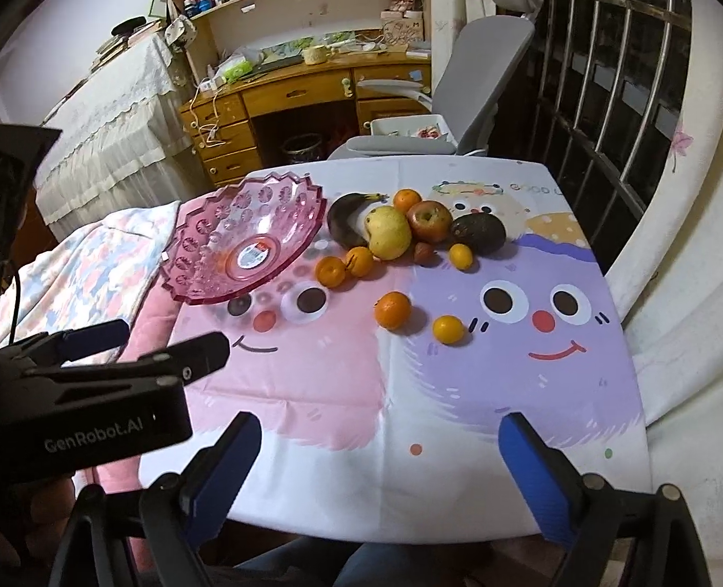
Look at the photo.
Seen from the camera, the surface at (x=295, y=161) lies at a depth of 162 centimeters.
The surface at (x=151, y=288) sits 69 centimeters from the camera.
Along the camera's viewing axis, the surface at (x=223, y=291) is 43 centimeters out.
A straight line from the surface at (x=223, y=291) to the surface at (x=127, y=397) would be 39 centimeters long.
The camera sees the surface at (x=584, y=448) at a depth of 25 centimeters.
